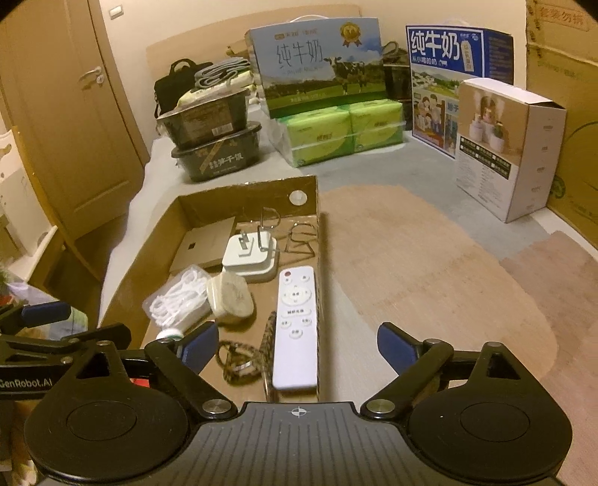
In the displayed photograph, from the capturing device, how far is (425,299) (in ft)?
0.88

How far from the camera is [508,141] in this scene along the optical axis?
263 millimetres

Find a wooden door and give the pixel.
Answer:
(75, 123)

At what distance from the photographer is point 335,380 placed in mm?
225

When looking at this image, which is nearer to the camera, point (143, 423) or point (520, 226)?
point (143, 423)

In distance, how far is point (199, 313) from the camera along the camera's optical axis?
0.938 ft

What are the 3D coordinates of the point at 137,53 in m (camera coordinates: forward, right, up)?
(1.068, -0.914, 1.169)

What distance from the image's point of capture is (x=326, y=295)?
29.5 cm

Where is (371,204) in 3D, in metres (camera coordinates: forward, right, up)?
(0.405, 0.110, 0.081)

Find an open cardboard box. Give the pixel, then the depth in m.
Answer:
(243, 194), 0.385 m

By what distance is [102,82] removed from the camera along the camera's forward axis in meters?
1.09

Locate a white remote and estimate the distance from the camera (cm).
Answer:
[295, 321], 25.4 cm

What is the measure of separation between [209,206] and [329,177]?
0.22 meters

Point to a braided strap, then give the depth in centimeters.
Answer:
[243, 359], 23.6 centimeters

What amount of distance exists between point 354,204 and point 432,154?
25.2cm

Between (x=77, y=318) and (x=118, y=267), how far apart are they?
346 millimetres

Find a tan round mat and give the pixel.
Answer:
(429, 269)

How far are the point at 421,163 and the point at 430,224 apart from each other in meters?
0.20

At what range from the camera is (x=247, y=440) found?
47 millimetres

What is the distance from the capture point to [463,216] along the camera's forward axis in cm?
35.0

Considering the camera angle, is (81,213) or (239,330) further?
(81,213)

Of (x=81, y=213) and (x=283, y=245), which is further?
(x=81, y=213)
